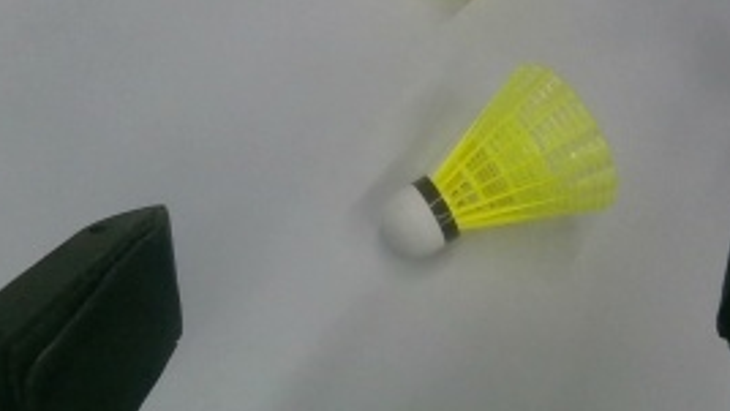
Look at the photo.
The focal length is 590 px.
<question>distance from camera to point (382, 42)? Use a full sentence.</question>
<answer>Relative to the camera, point (382, 42) sits at a depth of 26.8cm.</answer>
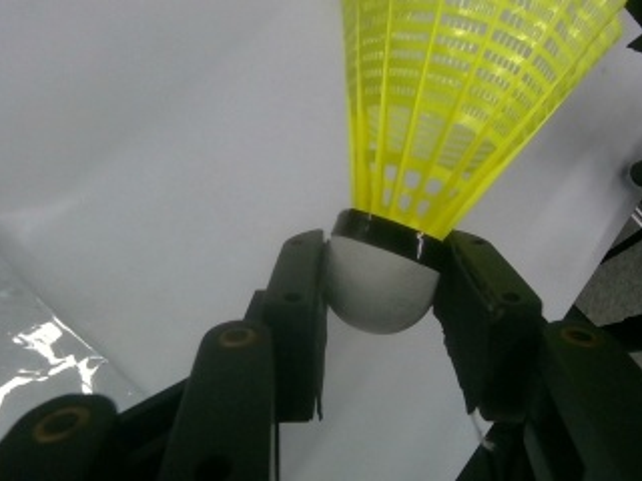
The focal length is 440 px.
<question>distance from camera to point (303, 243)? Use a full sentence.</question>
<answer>Relative to the camera, point (303, 243) sits at a depth of 9.9cm.</answer>
